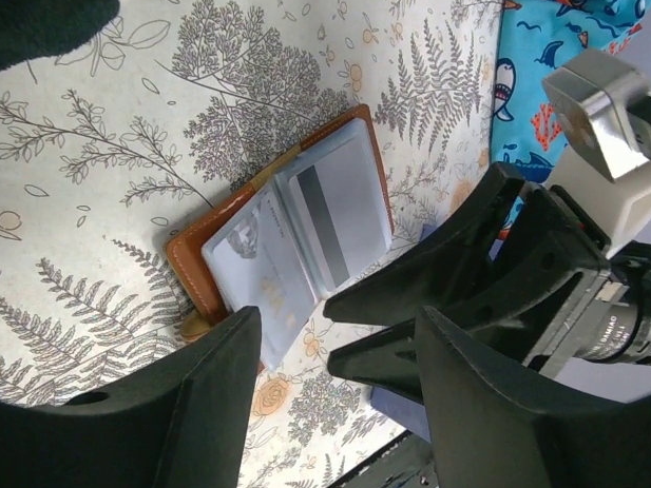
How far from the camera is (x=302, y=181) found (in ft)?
0.83

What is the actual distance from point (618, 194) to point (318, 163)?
14.8cm

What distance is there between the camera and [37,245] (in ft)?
0.59

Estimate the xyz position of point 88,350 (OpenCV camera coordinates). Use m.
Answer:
(-0.105, 0.047, 0.203)

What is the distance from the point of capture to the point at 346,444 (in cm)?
38.2

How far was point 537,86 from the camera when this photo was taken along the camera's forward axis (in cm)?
41.3

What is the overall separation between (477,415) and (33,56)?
0.14 metres

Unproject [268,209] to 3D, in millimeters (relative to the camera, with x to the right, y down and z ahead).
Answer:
(-30, -19, 247)

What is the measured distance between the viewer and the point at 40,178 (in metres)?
0.17

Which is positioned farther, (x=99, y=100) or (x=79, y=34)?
(x=99, y=100)

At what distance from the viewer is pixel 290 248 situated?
264 millimetres

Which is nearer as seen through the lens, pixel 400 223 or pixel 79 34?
pixel 79 34

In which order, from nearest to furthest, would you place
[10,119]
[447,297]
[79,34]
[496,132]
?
1. [79,34]
2. [10,119]
3. [447,297]
4. [496,132]

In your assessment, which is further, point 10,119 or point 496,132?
point 496,132

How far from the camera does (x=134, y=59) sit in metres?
0.19

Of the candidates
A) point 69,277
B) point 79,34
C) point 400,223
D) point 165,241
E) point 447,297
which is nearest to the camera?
point 79,34

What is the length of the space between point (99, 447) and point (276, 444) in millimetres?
288

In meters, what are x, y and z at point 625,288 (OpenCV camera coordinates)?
(0.115, 0.017, 0.168)

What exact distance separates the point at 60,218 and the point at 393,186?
8.83 inches

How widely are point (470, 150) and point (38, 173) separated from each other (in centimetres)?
34.9

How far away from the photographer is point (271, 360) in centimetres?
26.6

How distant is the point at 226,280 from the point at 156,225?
42 mm

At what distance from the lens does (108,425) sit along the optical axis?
0.174ft
